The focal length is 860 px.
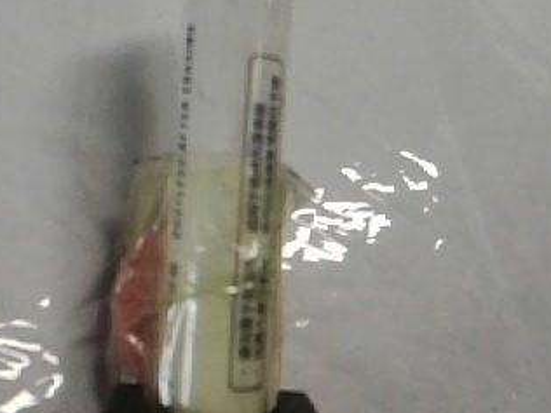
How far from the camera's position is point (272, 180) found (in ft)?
0.336

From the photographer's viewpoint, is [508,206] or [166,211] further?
[508,206]

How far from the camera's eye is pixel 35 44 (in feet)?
0.422

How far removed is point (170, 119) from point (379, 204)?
0.049 m

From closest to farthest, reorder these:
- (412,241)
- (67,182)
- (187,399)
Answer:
(187,399)
(67,182)
(412,241)

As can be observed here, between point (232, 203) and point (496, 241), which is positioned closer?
point (232, 203)

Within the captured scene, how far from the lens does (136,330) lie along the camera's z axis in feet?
0.356

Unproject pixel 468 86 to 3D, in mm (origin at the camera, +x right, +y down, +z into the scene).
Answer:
(41, -26, 189)

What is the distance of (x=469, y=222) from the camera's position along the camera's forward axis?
183 millimetres

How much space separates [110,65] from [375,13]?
0.062 metres

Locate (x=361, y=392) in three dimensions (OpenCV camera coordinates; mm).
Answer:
(16, 34, 158)

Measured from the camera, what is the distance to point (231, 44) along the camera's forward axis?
0.326ft

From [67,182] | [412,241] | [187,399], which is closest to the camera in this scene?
[187,399]

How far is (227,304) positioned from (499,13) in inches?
4.92

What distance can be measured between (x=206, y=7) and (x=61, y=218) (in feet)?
0.144

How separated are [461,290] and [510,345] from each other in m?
0.019

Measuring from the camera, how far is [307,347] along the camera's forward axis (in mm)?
151

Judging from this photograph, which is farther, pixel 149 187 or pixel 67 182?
pixel 67 182

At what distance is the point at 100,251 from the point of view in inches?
5.12

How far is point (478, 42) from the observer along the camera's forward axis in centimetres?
19.2

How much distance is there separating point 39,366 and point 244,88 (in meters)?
0.053

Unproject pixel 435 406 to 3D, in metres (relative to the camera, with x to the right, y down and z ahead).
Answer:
(0.031, 0.039, 0.171)

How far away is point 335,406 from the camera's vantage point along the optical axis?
0.154 meters
